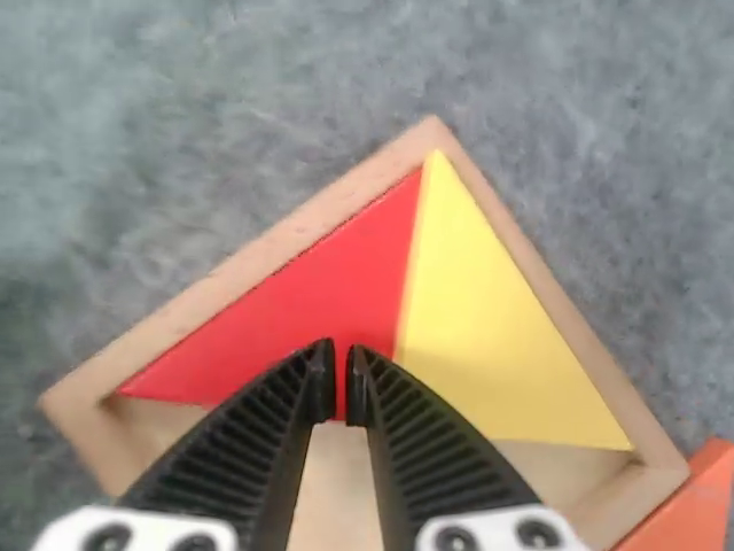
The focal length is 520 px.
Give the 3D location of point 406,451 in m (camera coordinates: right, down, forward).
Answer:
(0.005, 0.032, 0.094)

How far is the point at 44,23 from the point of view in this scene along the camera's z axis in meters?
0.14

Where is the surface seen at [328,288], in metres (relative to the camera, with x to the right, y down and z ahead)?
(-0.013, 0.003, 0.137)

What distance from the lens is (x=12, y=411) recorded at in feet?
0.44

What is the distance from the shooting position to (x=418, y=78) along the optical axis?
14.7 centimetres

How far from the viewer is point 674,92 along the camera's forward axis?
6.07 inches

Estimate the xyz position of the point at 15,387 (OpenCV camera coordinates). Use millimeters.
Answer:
(-94, 29, 134)

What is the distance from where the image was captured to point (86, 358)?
0.14m

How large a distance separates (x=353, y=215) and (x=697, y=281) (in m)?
0.10

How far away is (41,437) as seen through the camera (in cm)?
13.4

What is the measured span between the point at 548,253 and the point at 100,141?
0.416ft

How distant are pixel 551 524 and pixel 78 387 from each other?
0.12m

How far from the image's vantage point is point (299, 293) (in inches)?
5.38

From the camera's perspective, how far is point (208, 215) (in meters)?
0.14

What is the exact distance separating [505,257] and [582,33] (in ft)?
0.23

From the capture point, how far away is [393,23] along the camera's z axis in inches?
5.79

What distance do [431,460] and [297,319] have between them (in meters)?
0.06
